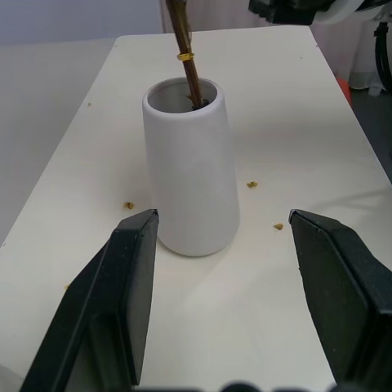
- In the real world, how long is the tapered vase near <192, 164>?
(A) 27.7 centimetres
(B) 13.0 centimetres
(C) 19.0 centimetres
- (B) 13.0 centimetres
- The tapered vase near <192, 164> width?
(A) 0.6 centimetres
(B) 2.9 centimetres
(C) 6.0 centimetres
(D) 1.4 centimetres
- (C) 6.0 centimetres
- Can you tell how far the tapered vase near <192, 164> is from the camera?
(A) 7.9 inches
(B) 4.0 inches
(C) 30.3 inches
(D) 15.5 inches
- (A) 7.9 inches
